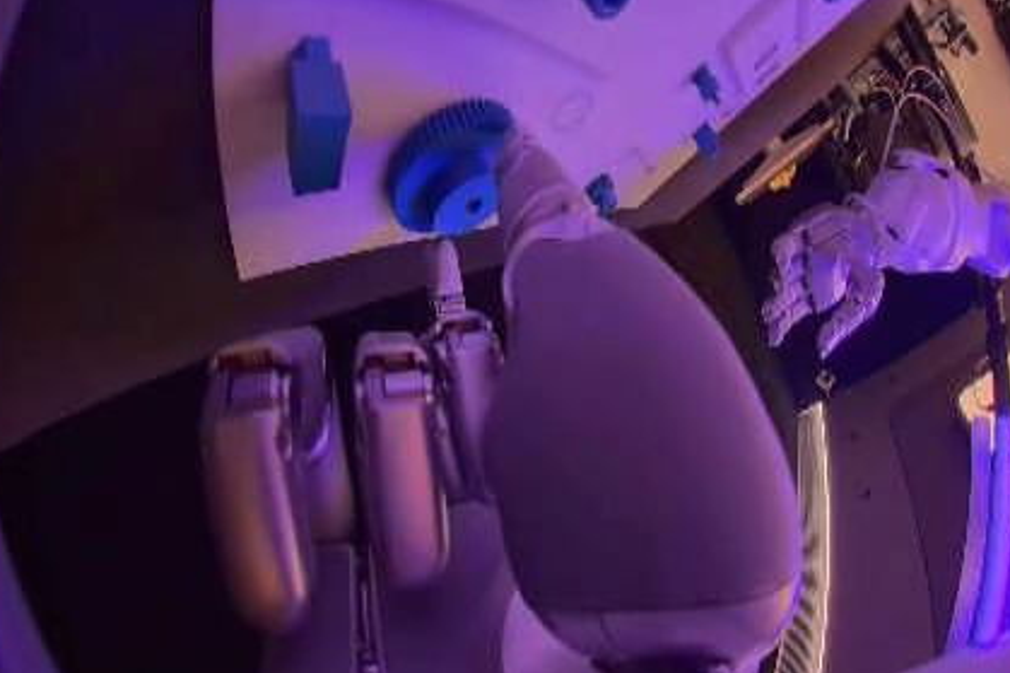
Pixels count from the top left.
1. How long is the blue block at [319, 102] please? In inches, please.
1.2 inches or so.
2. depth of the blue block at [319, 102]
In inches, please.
The camera is 2.2 inches from the blue block at [319, 102].
